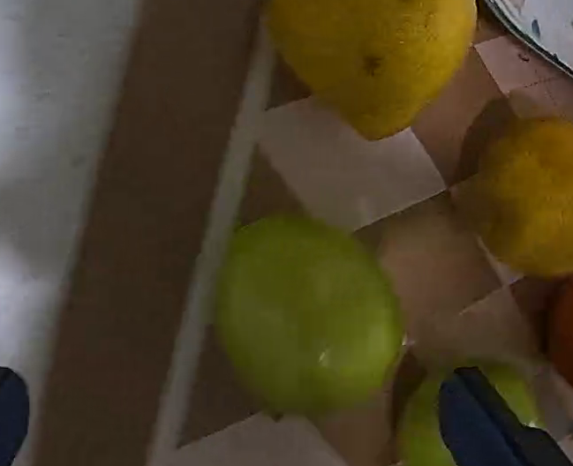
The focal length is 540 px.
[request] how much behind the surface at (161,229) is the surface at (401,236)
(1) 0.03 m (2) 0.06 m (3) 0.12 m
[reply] (1)
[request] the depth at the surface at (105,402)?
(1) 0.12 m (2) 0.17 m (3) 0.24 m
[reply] (2)
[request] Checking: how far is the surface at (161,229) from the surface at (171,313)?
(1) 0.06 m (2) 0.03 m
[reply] (2)
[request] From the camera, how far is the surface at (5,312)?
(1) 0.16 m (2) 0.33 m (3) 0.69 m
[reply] (1)
